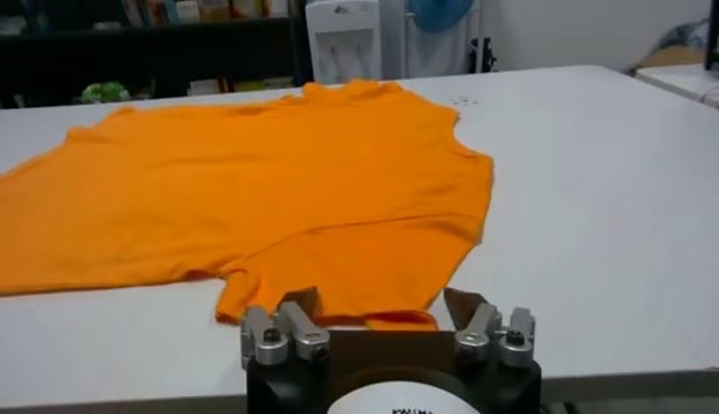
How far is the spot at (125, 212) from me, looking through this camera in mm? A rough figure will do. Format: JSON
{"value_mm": 341}

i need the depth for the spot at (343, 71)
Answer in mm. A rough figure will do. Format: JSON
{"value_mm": 1603}

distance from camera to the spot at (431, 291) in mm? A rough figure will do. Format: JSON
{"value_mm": 230}

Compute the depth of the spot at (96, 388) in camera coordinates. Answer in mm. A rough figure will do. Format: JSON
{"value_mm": 191}

